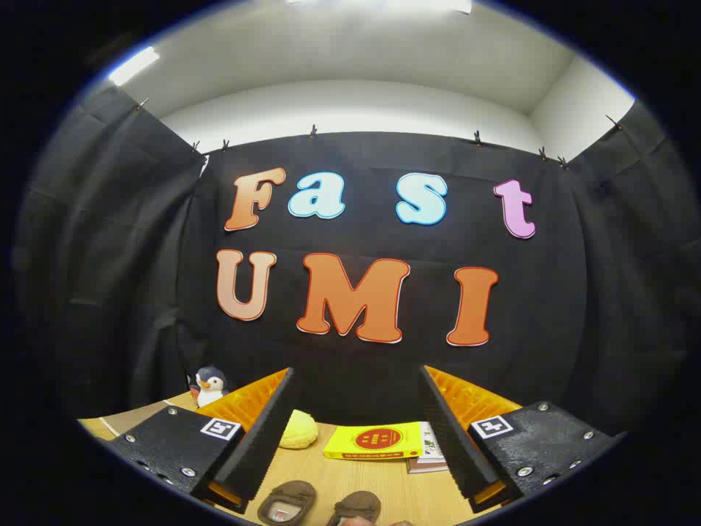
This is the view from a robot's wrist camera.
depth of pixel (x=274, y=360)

Somewhere near 33.7 in.

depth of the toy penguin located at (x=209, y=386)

Somewhere near 23.2 in.

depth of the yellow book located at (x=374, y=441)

Somewhere near 18.5 in.

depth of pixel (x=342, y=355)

Somewhere near 31.8 in.

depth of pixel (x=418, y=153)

Somewhere near 36.1 in.

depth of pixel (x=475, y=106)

Somewhere near 40.6 in.

